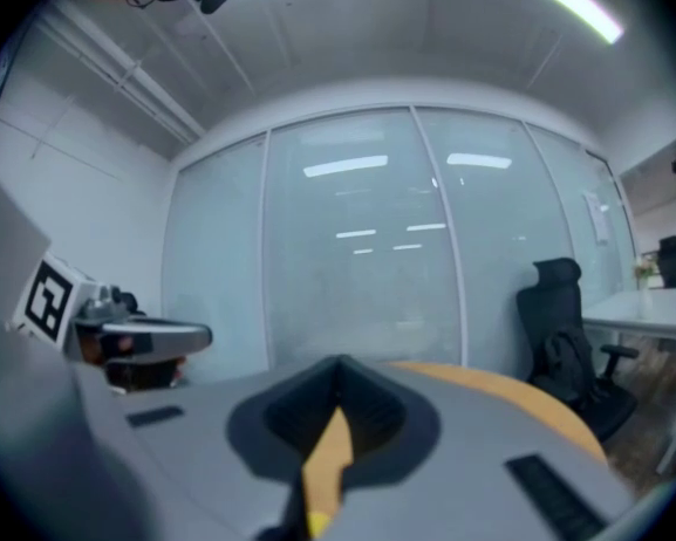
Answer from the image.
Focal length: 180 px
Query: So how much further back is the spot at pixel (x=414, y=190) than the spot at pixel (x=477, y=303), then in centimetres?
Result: 13.1
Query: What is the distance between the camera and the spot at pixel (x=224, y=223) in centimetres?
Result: 109.0
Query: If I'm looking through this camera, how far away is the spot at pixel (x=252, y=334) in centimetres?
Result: 96.8
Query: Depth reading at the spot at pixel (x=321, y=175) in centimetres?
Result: 100.9
